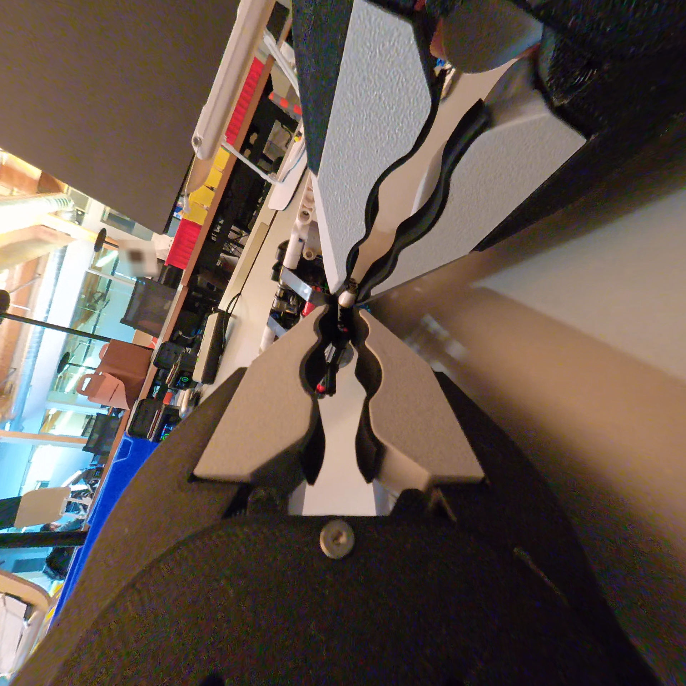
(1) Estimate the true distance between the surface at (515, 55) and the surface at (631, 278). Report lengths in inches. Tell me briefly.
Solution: Roughly 2.9 inches in a straight line.
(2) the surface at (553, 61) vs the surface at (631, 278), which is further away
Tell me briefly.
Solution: Farther: the surface at (631, 278)
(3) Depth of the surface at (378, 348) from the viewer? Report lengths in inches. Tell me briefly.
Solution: Estimated at 4.2 inches.
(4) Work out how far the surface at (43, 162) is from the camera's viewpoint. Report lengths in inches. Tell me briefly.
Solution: That's 15.4 inches.
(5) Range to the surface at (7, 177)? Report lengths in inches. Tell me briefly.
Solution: It's 172.2 inches away.
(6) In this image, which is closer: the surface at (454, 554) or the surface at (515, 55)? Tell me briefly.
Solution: That would be the surface at (454, 554).
